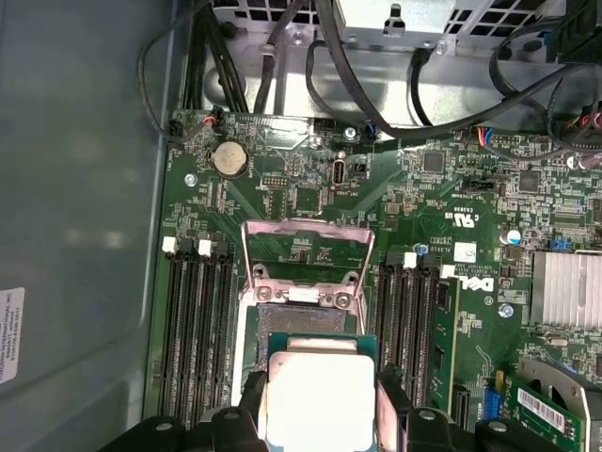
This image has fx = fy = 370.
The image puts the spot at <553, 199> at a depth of 8.8 in.
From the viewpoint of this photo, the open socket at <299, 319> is 8.7 in away.
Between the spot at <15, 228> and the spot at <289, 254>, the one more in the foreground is the spot at <15, 228>.
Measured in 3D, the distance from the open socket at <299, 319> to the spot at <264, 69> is 6.4 in.
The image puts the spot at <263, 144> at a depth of 9.0 in.
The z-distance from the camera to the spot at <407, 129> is 8.5 in.
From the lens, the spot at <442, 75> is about 9.6 in away.
